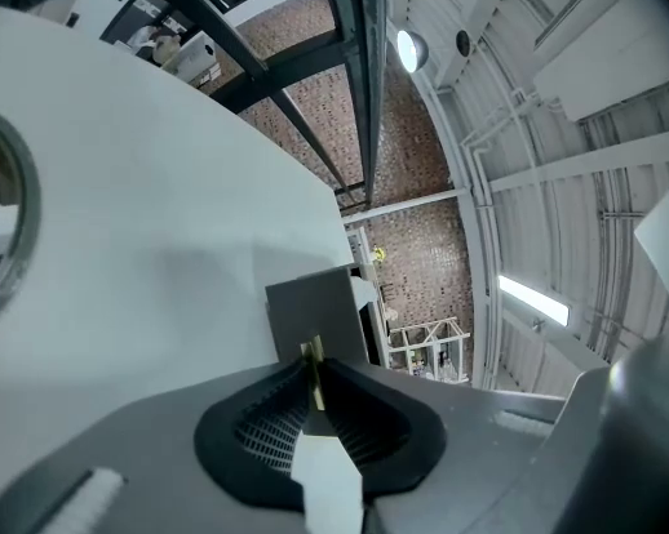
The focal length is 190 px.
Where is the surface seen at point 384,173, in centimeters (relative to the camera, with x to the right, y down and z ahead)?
(83.3, -152.9, 300.6)

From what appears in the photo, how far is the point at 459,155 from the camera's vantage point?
103.03 inches

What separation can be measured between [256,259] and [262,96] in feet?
1.243

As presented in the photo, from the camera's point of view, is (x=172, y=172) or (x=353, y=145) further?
(x=353, y=145)

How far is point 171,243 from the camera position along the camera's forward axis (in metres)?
0.077

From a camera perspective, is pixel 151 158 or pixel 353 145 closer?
pixel 151 158

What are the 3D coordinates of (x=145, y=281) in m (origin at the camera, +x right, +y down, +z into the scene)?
(-0.079, 0.007, 0.061)

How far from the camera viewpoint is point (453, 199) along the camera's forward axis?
2.893 m

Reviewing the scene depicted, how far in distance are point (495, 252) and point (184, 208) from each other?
339.2cm

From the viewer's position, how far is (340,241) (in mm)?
523

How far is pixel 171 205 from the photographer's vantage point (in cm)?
7.9

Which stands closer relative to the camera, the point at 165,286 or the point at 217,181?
the point at 165,286

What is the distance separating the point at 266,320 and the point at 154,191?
114 mm

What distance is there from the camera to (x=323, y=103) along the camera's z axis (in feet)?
9.356

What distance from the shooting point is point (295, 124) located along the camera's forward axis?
44.9 cm

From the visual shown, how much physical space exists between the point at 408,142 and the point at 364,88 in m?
3.183

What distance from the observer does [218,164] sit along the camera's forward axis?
0.399 ft

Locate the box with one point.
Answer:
[319, 307]
